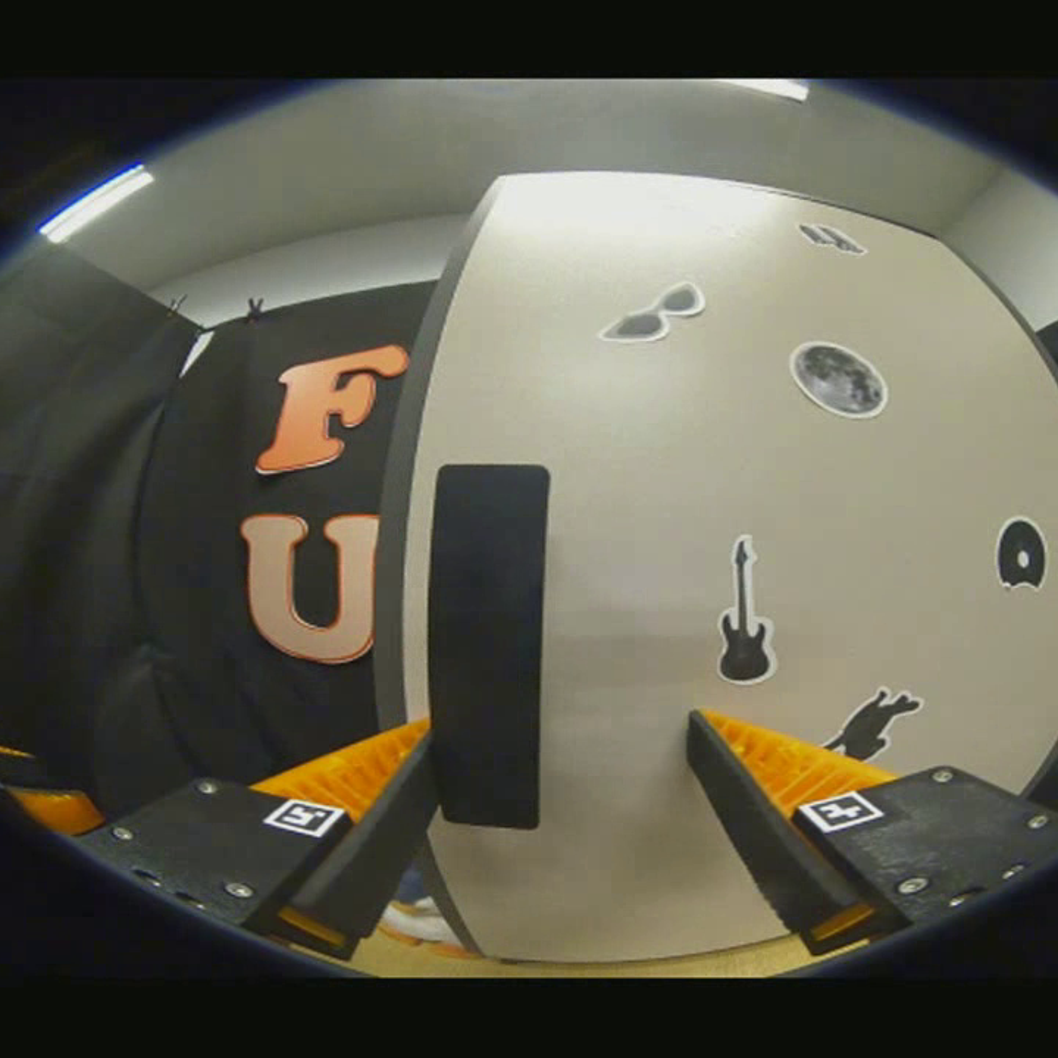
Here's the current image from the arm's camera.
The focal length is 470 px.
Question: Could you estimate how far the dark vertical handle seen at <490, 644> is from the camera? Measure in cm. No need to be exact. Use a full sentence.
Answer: The distance between the lens and the dark vertical handle seen at <490, 644> is 12 cm.

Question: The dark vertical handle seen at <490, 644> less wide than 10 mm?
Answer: no

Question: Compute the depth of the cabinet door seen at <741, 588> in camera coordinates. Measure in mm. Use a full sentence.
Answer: The cabinet door seen at <741, 588> sits 157 mm from the camera.

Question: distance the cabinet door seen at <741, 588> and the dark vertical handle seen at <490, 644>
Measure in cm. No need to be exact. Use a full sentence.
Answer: The estimated distance from the dark vertical handle seen at <490, 644> to the cabinet door seen at <741, 588> is 9 cm.

